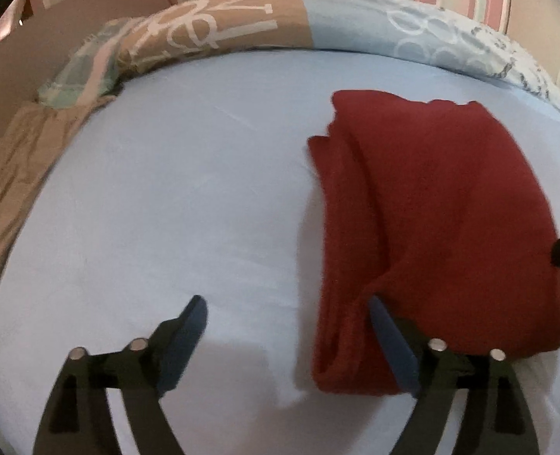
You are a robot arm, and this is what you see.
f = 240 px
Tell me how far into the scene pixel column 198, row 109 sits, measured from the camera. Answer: 32.4 centimetres
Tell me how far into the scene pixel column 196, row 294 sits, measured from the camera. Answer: 16.6 centimetres
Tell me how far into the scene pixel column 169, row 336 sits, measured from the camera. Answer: 7.5 centimetres
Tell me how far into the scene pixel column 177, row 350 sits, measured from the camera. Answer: 7.6 centimetres
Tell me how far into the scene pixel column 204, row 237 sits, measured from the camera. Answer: 19.3 centimetres
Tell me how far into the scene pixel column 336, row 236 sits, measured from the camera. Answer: 13.3 centimetres
